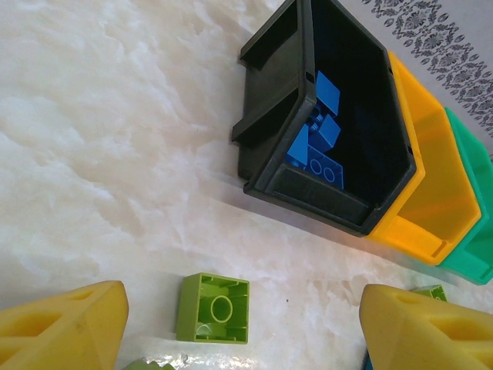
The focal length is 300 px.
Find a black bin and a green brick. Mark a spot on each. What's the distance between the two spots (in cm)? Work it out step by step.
Black bin: pixel (310, 38), depth ≈ 19.5 cm
Green brick: pixel (212, 311), depth ≈ 15.9 cm
Offset in the image plane ≈ 17.2 cm
Depth offset = 19.5 - 15.9 = 3.6 cm
Distance = √(offset in the image plane² + depth offset²) = √(17.2² + 3.6²) = 17.6 cm
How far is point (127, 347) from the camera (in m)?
0.142
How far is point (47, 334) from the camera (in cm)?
6.1
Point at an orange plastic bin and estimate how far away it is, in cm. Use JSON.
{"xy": [435, 210], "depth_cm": 31.2}
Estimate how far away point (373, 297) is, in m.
0.086
